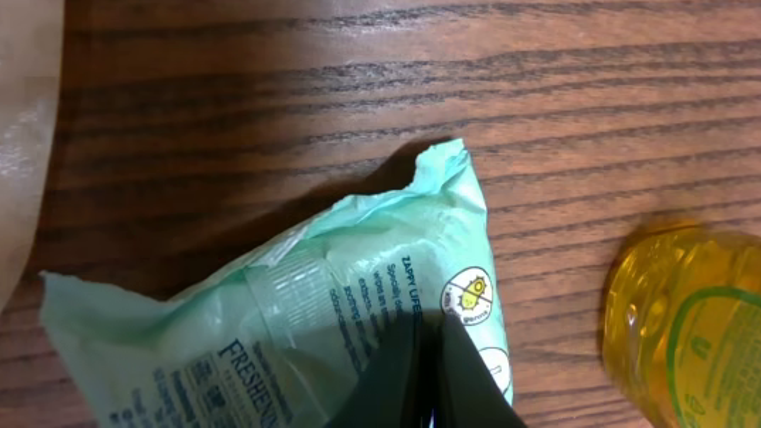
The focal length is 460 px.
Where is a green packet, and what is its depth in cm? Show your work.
Position in the image: (244, 355)
Opposite edges: (50, 338), (494, 269)
Apparent size = sqrt((494 - 50)^2 + (338 - 269)^2) = 449 px
Physical size ≈ 8.5 cm
Distance = focal length * physical size / apparent size = 460 * 8.5 / 449 = 8.7 cm
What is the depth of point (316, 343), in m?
0.090
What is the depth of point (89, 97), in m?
0.082
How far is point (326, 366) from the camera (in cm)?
9.0
